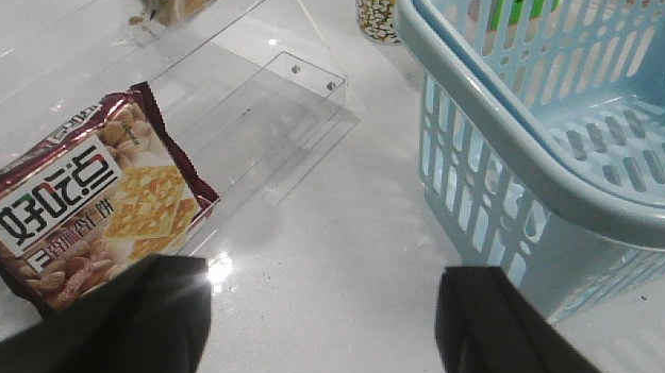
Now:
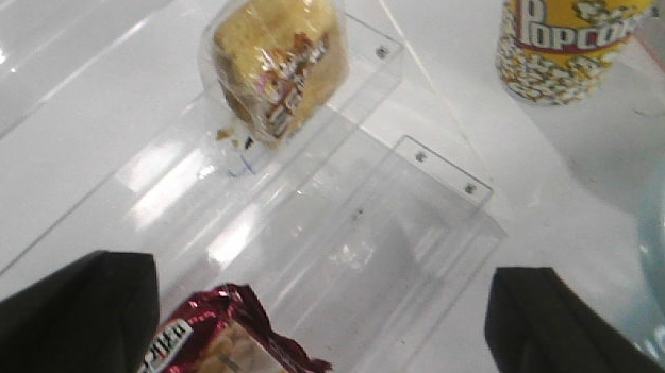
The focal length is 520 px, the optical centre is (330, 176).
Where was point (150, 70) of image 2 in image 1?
[80, 26]
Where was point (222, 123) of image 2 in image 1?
[133, 12]
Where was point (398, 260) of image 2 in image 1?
[277, 139]
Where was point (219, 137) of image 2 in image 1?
[131, 23]
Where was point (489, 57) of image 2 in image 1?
[353, 17]
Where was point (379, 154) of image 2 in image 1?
[266, 76]
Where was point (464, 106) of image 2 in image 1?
[333, 46]
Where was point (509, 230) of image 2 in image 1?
[361, 118]
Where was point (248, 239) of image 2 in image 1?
hidden
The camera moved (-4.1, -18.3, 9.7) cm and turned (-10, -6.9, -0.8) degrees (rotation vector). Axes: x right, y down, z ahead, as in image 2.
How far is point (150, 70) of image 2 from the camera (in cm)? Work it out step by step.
In image 1: (80, 26)
Lens distortion: small
Corrected for the turn = (80, 26) rotated by (10, 6.9, 0.8) degrees = (142, -71)
Shift in y = -71 - 70 = -141 px
Pixels from centre = -71 - 176 = -247 px
Depth = (focal length * move down - pixels from centre * move ahead) / shift = (520 * (-18.3) - (-247) * 9.7) / (-141) = (-9516 - (-2395.9)) / (-141) = -7120.1 / (-141) = 50.5 cm
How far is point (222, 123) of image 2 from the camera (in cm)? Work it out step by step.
In image 1: (133, 12)
Lens distortion: small
Corrected for the turn = (133, 12) rotated by (10, 6.9, 0.8) degrees = (193, -89)
Shift in y = -89 - 123 = -212 px
Pixels from centre = -89 - 176 = -265 px
Depth = (focal length * move down - pixels from centre * move ahead) / shift = (520 * (-18.3) - (-265) * 9.7) / (-212) = (-9516 - (-2570.5)) / (-212) = -6945.5 / (-212) = 32.8 cm
